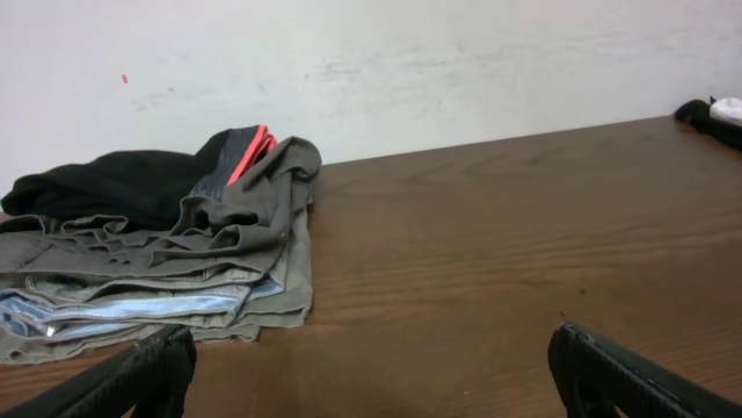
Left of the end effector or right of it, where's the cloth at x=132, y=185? Left.
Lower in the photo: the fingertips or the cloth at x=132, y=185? The fingertips.
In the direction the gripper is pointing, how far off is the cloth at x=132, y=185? Around 29.5 centimeters.
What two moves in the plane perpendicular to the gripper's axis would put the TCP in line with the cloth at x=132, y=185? Left 25.6 centimeters / down 7.9 centimeters.
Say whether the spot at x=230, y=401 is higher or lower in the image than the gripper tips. Lower.
